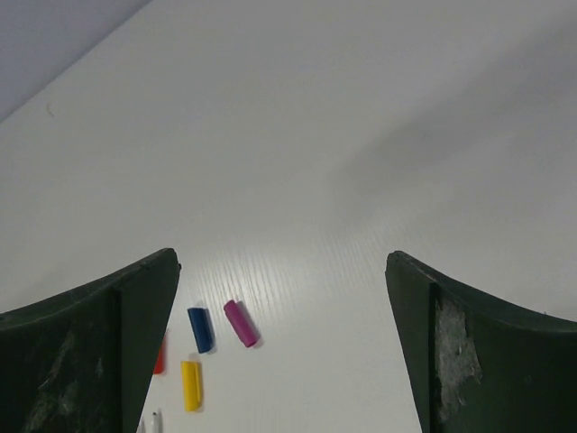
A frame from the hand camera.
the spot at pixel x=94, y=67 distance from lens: 20 inches.
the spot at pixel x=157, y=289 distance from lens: 5 inches.
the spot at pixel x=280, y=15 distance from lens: 15 inches.
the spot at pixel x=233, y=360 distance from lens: 12 inches.
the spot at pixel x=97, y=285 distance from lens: 4 inches.
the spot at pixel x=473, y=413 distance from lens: 3 inches.
